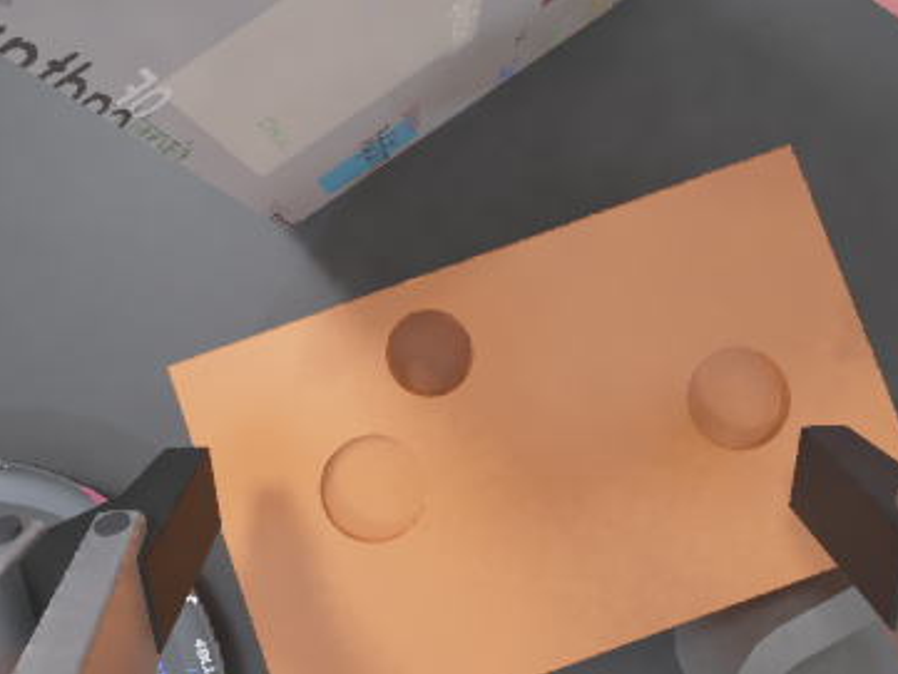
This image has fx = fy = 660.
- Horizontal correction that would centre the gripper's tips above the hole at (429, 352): 1.0 inches
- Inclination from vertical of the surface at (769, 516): 90 degrees
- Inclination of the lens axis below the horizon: 88 degrees
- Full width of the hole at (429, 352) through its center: 0.7 inches
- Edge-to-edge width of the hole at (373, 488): 0.9 inches
